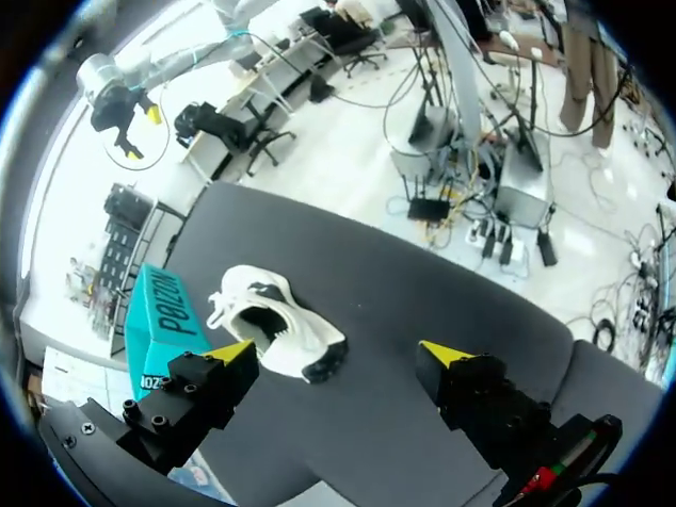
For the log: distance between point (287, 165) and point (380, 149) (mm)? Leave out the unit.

937

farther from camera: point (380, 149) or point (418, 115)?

point (380, 149)

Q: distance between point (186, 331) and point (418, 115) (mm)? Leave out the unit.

1200

